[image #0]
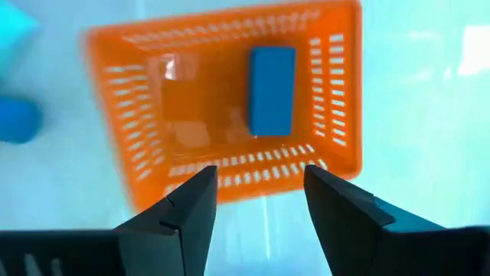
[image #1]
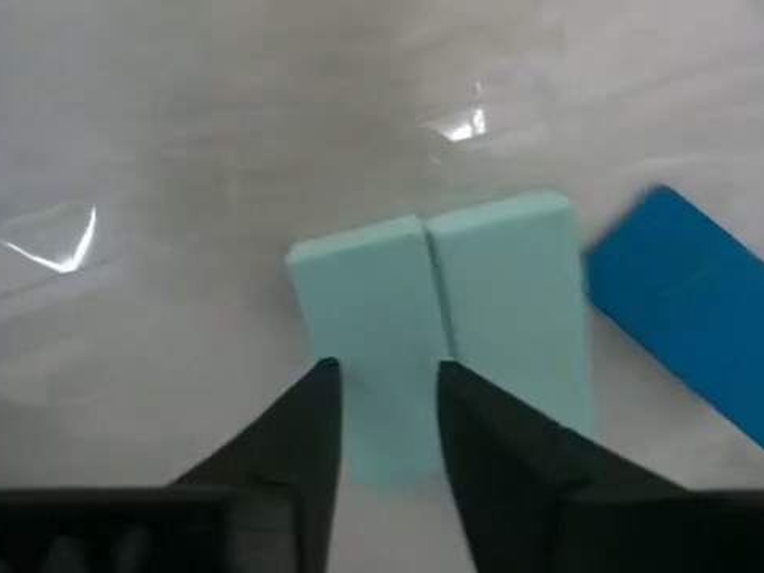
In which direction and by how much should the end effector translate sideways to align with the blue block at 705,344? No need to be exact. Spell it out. Right by three inches
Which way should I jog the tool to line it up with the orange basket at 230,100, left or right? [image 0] Left
